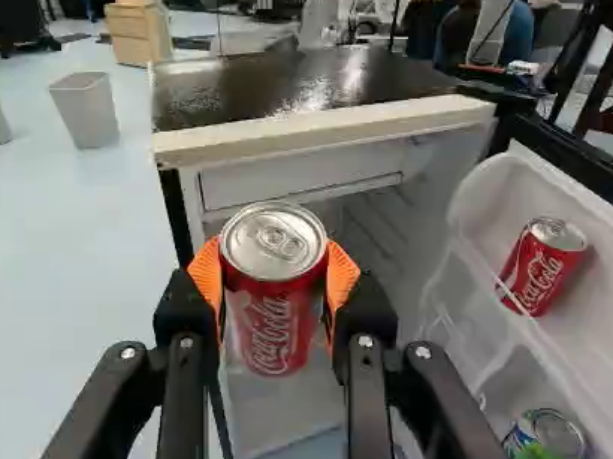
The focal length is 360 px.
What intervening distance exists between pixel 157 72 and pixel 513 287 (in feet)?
1.95

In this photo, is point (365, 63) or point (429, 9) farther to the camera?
point (429, 9)

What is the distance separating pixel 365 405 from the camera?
112 millimetres

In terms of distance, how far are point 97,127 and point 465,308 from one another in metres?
2.16

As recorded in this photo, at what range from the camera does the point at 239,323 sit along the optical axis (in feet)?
0.67

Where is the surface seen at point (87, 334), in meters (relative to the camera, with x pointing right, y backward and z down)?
(-0.665, -1.070, 0.317)

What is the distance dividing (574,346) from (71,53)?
5191 millimetres

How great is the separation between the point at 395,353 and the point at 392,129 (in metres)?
0.35

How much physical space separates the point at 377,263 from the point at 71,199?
1504mm

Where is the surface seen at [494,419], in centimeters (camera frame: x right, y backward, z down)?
(24.7, -51.6, 25.0)

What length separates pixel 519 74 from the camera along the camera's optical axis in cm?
132.4

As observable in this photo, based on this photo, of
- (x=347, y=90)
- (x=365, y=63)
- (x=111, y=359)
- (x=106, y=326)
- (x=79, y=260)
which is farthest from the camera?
(x=79, y=260)

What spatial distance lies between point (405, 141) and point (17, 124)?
9.221ft

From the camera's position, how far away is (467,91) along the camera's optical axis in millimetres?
492

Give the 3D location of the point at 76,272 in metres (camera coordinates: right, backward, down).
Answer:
(-0.832, -1.257, 0.157)

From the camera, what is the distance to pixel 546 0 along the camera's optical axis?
2480 mm

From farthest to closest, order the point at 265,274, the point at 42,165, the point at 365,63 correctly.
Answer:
1. the point at 42,165
2. the point at 365,63
3. the point at 265,274

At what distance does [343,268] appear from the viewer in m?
0.17

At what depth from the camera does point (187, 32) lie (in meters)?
4.94

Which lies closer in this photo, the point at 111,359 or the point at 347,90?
the point at 111,359

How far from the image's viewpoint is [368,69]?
23.35 inches

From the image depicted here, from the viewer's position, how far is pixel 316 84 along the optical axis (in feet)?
1.72
